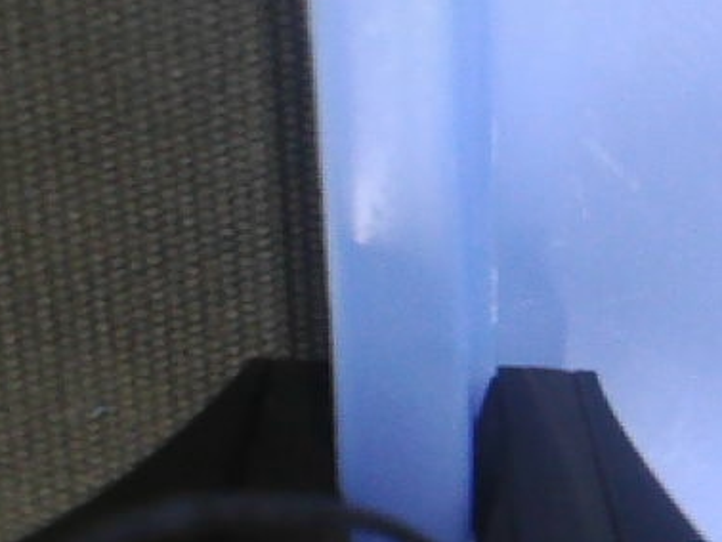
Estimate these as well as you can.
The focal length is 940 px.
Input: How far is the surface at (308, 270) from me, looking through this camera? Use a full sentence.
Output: Measured from the camera, the surface at (308, 270) is 13.3 cm away.
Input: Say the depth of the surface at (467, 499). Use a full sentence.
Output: The surface at (467, 499) lies at roughly 10.1 cm from the camera.
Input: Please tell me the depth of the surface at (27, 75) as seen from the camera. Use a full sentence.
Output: The photo places the surface at (27, 75) at a depth of 13.2 cm.
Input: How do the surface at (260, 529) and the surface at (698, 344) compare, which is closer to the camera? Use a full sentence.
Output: Looking at the surface at (260, 529) and the surface at (698, 344), the camera sits closer to the surface at (260, 529).
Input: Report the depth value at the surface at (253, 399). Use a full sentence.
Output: From the lens, the surface at (253, 399) is about 10.3 cm away.
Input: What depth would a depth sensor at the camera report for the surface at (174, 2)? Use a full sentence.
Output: The range from the camera to the surface at (174, 2) is 12.8 cm.
